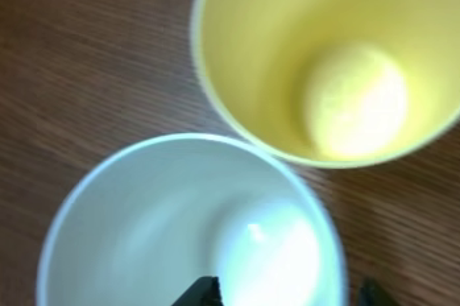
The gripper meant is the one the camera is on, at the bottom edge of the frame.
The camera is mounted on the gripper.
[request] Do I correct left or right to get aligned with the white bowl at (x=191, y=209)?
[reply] left
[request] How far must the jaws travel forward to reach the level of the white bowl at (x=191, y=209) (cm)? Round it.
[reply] 6 cm
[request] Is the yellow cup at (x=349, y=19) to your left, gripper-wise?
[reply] no
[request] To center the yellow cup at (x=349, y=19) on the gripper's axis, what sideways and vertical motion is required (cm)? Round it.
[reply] right: 2 cm and up: 4 cm
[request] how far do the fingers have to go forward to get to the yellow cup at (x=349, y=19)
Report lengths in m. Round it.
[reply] 0.11 m
